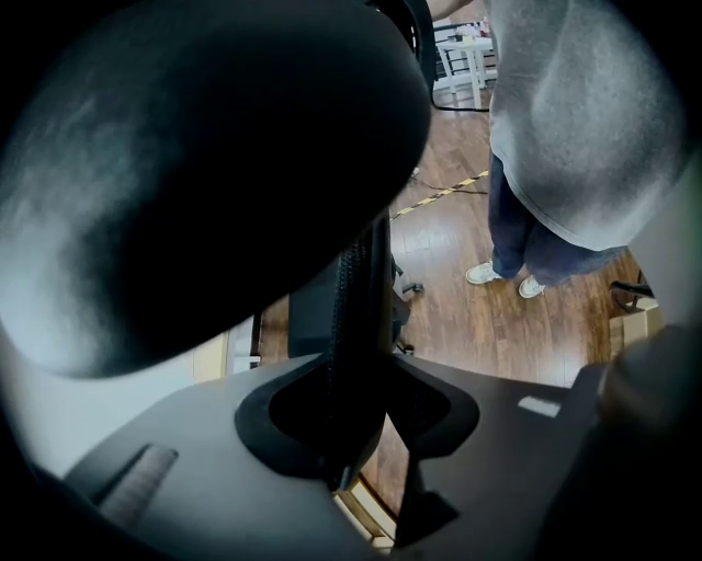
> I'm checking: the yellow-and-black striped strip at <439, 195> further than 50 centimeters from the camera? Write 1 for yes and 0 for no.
1
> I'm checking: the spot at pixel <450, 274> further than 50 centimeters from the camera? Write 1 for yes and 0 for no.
1
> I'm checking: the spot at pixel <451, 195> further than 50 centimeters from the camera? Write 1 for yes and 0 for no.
1
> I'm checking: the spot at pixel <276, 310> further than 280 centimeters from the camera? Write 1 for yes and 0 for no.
0
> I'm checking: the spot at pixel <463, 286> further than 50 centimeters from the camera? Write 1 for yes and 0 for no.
1
